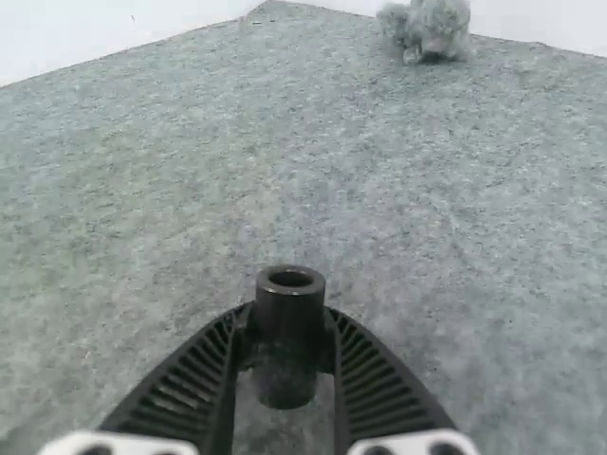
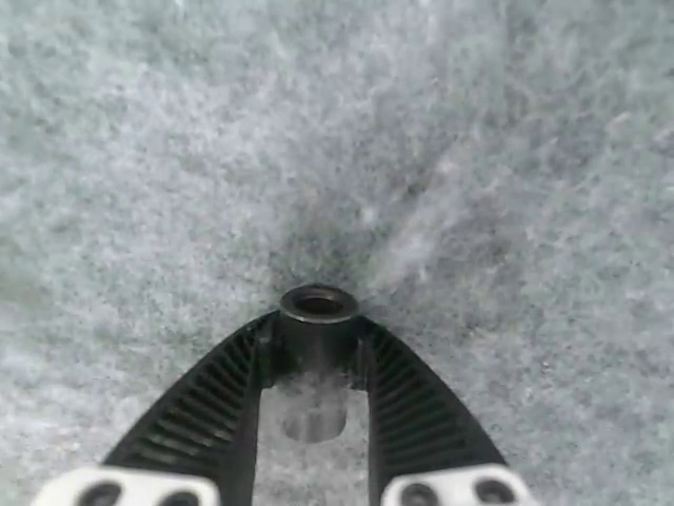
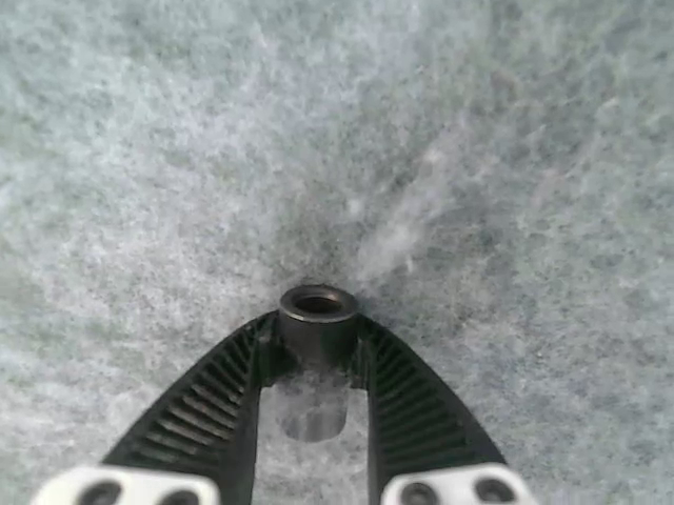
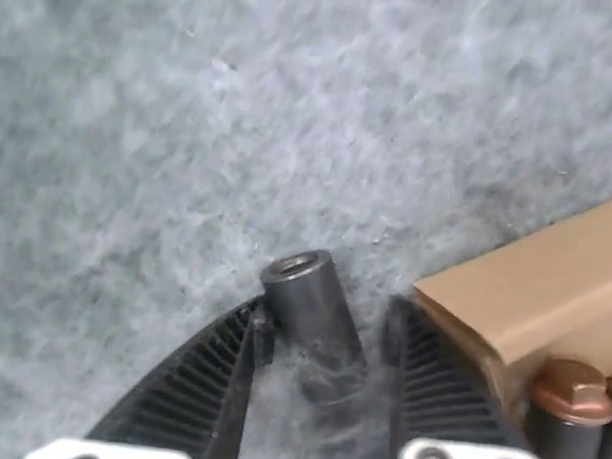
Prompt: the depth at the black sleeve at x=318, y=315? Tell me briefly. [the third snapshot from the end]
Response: Its depth is about 0.104 m.

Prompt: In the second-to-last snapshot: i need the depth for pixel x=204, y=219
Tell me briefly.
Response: 0.112 m, roughly.

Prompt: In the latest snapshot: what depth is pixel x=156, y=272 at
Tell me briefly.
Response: Its depth is about 0.115 m.

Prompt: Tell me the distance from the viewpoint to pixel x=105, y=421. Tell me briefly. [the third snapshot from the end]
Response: About 0.132 m.

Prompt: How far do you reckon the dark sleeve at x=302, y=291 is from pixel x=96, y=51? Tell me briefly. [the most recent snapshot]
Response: Looks like 0.072 m.

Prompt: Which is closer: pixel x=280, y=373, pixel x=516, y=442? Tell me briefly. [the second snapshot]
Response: Pixel x=280, y=373, it seems.

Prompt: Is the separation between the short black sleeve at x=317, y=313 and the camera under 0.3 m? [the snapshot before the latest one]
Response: yes

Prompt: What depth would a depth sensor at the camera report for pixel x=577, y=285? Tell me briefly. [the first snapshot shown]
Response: About 0.159 m.

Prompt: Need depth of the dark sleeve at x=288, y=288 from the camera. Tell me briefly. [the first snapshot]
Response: Its depth is about 0.110 m.

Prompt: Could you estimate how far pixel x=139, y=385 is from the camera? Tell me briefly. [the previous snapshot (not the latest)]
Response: I'd estimate 0.128 m.

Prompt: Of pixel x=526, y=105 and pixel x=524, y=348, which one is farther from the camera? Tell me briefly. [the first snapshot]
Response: That would be pixel x=526, y=105.

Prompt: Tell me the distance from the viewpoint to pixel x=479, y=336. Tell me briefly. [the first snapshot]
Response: It's roughly 0.145 m from the lens.

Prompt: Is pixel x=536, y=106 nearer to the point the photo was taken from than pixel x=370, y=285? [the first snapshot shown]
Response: no

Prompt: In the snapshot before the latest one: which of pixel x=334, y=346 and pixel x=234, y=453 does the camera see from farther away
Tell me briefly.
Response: I think pixel x=334, y=346.

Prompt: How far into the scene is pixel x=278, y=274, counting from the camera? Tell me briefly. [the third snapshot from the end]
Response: 0.116 m, roughly.

